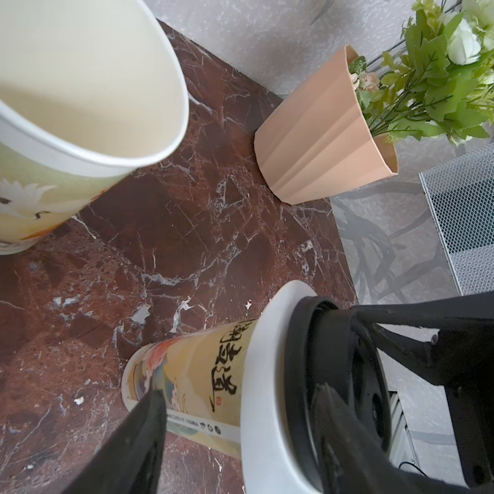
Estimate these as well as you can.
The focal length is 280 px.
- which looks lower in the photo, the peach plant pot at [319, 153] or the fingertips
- The fingertips.
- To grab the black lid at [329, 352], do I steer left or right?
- Right.
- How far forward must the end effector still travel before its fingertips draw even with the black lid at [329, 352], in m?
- 0.027 metres.
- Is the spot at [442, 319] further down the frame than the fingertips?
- No.
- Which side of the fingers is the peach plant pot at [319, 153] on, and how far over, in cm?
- 11.8 centimetres right.
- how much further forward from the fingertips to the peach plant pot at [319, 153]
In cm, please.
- 35.6 centimetres.
